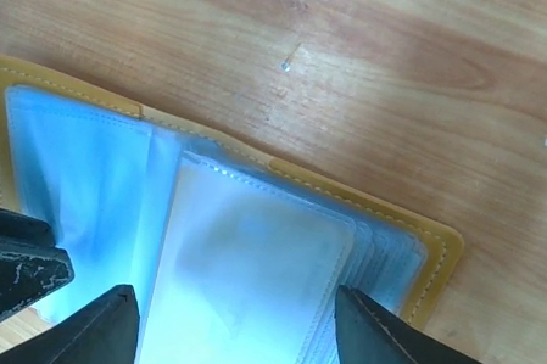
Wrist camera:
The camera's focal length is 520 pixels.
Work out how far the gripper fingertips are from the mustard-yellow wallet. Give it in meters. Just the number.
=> 0.026
